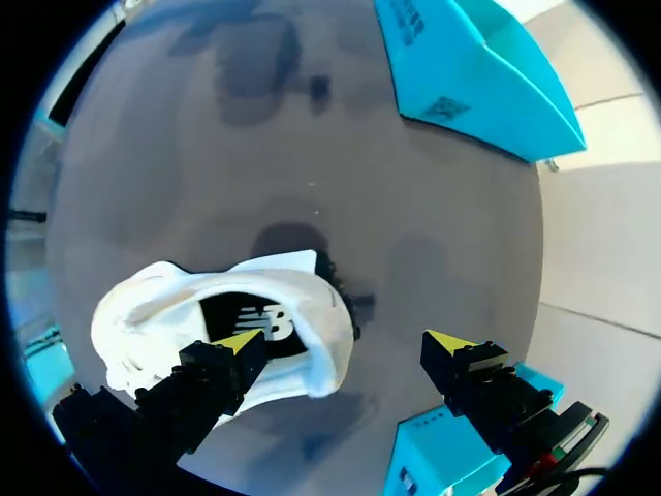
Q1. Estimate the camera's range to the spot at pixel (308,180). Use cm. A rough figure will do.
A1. 19 cm.

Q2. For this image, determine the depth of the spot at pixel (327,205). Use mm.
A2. 200 mm.

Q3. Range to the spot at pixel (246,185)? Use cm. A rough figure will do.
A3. 18 cm.

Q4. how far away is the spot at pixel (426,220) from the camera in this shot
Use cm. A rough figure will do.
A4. 22 cm.

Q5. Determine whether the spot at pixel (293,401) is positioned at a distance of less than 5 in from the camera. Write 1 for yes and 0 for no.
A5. 0

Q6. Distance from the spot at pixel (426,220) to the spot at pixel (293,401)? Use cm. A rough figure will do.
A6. 26 cm.

